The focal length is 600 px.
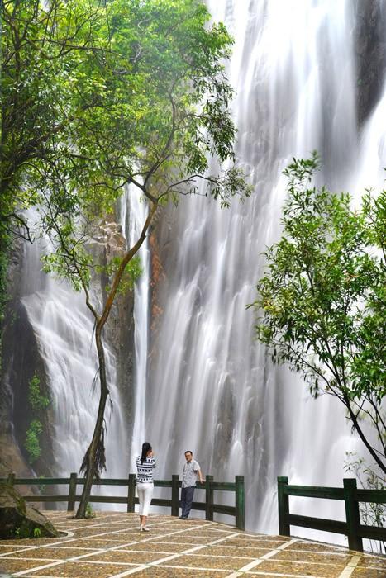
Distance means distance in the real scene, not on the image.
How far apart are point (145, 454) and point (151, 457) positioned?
0.80 ft

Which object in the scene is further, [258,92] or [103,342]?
[258,92]

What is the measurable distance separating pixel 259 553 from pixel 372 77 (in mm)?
23048

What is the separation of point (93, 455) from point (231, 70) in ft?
84.8

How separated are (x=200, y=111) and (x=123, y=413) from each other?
16.4 m

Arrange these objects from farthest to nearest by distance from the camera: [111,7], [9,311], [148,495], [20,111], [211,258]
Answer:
[211,258]
[9,311]
[111,7]
[148,495]
[20,111]

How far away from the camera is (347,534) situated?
910cm

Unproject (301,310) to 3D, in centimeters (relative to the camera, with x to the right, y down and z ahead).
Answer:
(168, 34, 929)

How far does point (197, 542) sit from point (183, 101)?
35.3ft

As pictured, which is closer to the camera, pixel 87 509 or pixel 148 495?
pixel 148 495

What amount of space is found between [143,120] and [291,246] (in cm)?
673

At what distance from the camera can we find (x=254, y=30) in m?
34.3

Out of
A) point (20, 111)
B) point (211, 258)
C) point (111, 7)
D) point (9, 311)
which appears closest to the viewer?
point (20, 111)

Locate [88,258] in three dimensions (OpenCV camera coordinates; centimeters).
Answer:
(-280, -83, 1598)

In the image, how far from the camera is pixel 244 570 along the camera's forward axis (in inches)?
288

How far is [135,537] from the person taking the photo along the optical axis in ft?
34.7

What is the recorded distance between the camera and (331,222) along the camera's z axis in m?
11.0

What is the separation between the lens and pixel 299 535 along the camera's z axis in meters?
17.9

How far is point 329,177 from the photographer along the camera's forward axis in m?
25.5

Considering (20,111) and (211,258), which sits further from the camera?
(211,258)

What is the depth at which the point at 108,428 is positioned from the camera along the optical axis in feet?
82.6

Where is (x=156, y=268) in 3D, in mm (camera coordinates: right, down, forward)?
(-1825, -1016, 30062)

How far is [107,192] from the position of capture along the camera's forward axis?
17594 mm
